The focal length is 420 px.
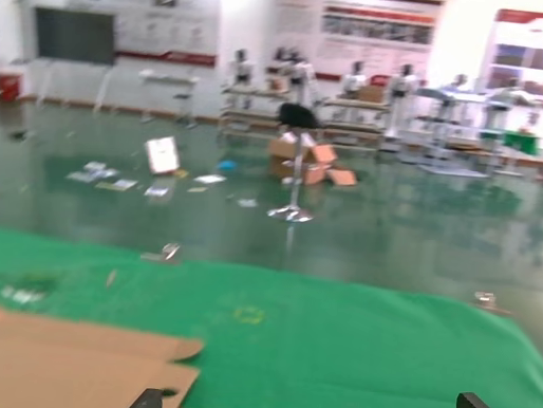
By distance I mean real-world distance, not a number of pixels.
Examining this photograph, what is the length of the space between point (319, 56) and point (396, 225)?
2580 mm

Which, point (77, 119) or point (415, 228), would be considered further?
point (77, 119)

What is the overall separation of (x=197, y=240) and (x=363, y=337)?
219.1 centimetres

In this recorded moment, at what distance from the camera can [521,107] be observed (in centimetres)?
456.2

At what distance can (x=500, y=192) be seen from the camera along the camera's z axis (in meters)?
4.238

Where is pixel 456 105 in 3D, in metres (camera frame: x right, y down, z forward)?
(2.094, -1.113, 4.647)

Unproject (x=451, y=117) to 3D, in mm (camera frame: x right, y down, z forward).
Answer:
(2043, -974, 4665)

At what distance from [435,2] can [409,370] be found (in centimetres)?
497.2

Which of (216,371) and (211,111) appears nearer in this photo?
(216,371)

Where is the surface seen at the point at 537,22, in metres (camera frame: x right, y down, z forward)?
(2.810, -1.916, 4.342)

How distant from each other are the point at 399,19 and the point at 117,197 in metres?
3.596

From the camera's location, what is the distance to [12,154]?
159.01 inches

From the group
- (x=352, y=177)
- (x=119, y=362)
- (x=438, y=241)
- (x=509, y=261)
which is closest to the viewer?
(x=119, y=362)

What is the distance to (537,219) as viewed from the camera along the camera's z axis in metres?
3.642

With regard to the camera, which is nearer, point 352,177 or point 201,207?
point 201,207

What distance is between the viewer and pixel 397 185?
4.175 meters

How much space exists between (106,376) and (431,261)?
8.286 feet

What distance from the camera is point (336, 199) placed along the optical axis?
3.736 metres

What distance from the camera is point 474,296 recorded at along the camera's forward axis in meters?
2.252

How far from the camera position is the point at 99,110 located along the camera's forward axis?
5999 millimetres

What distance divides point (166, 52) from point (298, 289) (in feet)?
16.983

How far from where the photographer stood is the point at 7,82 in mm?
5464

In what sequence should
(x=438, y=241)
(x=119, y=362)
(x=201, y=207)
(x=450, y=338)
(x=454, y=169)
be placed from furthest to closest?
(x=454, y=169), (x=201, y=207), (x=438, y=241), (x=450, y=338), (x=119, y=362)
